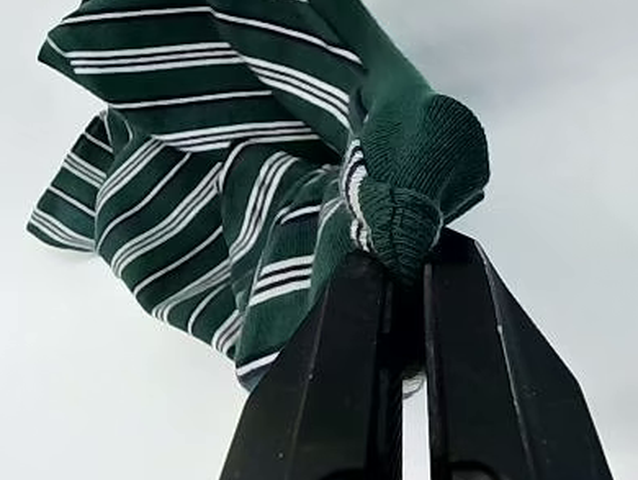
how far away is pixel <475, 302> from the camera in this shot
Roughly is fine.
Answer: That's 3 inches.
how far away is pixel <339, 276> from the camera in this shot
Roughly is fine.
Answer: That's 3 inches.
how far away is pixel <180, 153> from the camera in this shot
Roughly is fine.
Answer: That's 10 inches.
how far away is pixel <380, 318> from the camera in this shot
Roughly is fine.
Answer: That's 3 inches.
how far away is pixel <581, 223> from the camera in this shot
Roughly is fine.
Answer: That's 9 inches.
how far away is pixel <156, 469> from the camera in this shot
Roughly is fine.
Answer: That's 11 inches.
